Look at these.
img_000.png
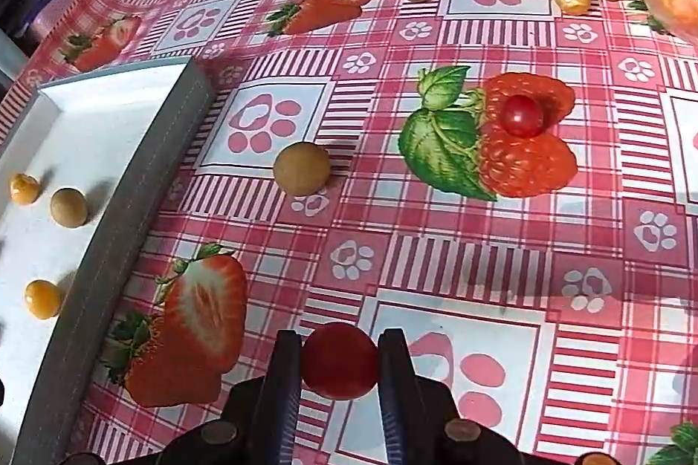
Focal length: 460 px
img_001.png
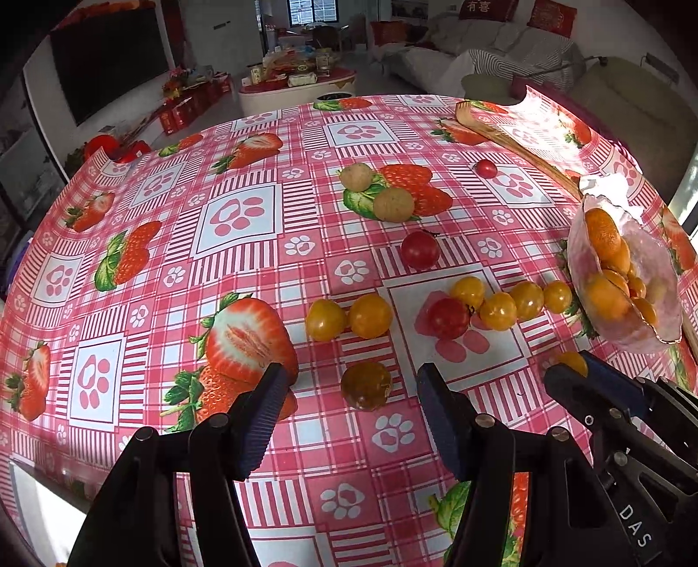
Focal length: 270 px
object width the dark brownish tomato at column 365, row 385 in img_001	0.022 metres
